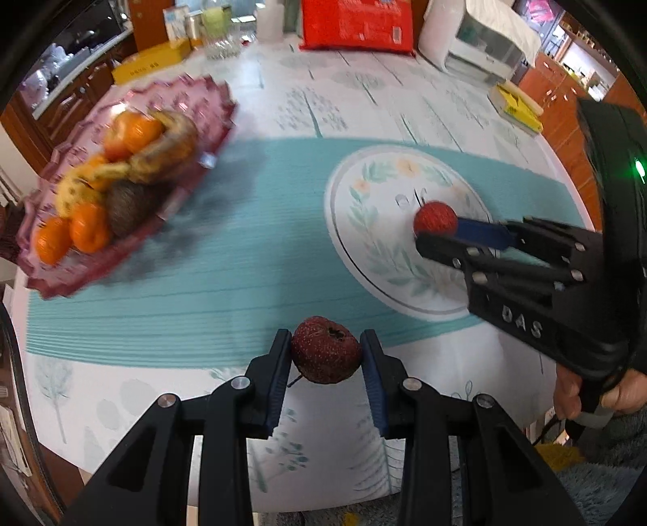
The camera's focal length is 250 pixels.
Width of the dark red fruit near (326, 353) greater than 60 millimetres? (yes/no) no
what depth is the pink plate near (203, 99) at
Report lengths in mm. 192 millimetres or so.
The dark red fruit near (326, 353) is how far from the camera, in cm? Looks like 10.2 centimetres.
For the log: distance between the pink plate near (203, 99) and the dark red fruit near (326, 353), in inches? Approximately 10.5 inches.
